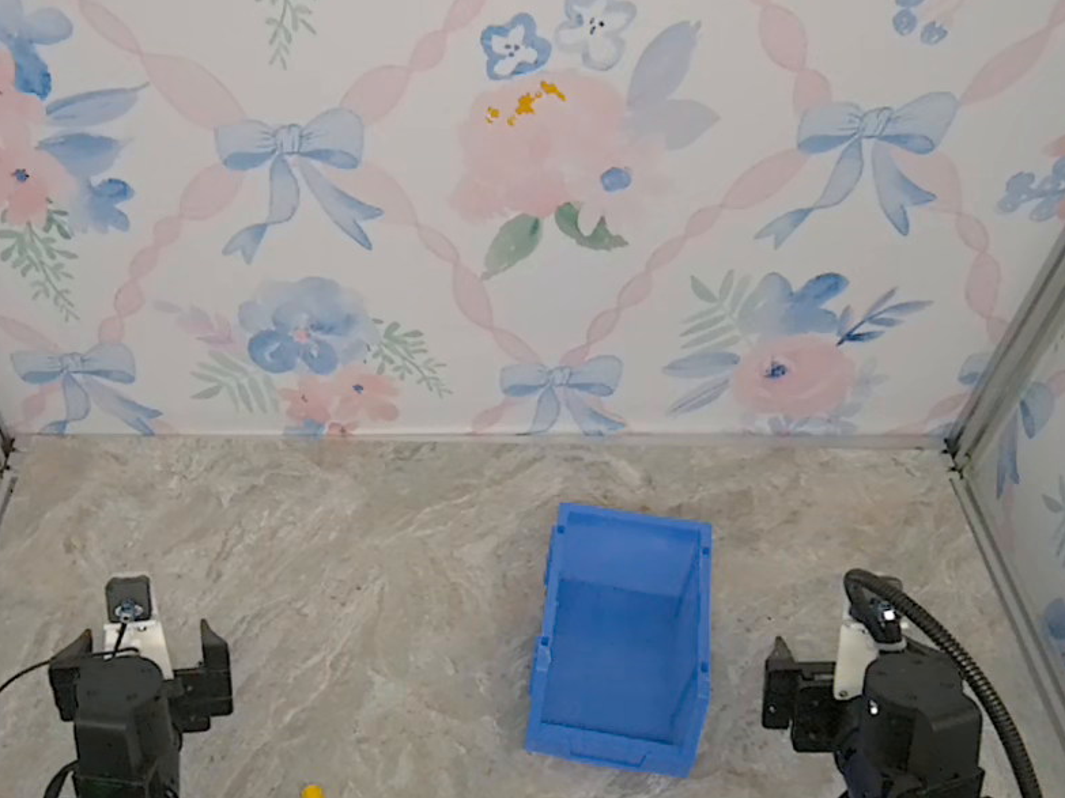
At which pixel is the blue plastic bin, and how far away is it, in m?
(627, 616), 1.064 m
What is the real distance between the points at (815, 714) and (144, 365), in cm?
81.8
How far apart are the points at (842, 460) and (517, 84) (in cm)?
59.5
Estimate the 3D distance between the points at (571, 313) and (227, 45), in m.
0.448
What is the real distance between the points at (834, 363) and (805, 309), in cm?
8.9
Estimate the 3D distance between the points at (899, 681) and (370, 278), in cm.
68.3
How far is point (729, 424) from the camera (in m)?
1.250
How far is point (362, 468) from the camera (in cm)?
120.0
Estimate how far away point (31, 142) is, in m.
0.970
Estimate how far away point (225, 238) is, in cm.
105.1
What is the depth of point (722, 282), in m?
1.094
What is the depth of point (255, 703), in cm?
100.6
